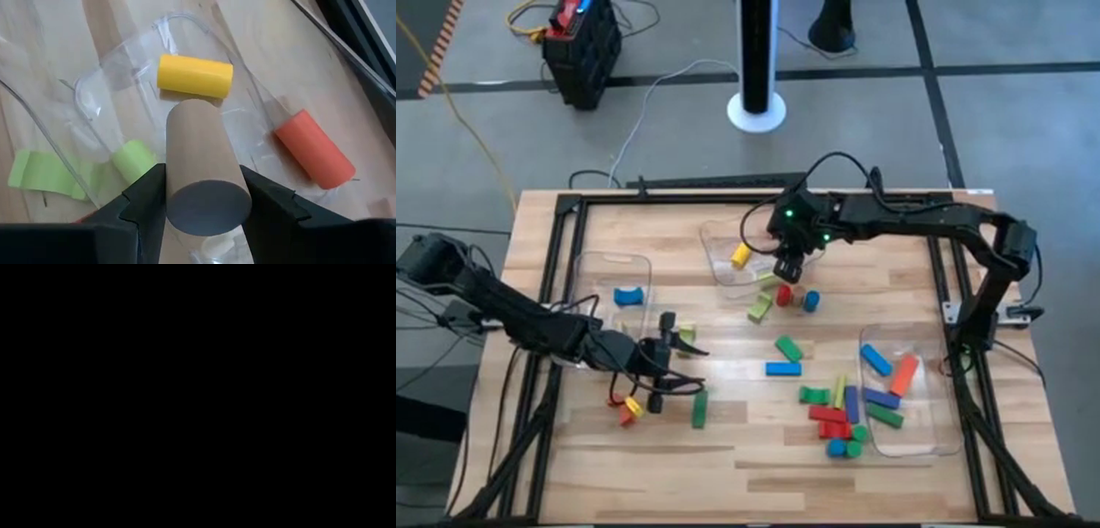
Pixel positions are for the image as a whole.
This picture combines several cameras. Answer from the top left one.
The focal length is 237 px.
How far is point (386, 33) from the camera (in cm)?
22.0
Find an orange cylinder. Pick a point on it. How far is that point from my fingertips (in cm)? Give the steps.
Where the fingertips would meet: pixel (201, 174), depth ~ 10.9 cm
Orange cylinder: pixel (314, 149), depth ~ 18.0 cm
Forward = object depth - fingertip depth = 18.0 - 10.9 = 7.1 cm
Right of the fingertips ~ 9.3 cm
Down from the fingertips ~ -0.7 cm
Total distance = sqrt(forward**2 + right**2 + down**2) = sqrt(7.1**2 + 9.3**2 + (-0.7)**2) = 11.7 cm
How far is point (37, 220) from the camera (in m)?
0.201
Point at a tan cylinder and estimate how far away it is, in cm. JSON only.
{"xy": [199, 150], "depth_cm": 9.2}
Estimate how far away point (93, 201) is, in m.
0.203
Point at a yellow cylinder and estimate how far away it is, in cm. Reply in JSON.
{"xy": [195, 75], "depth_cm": 19.2}
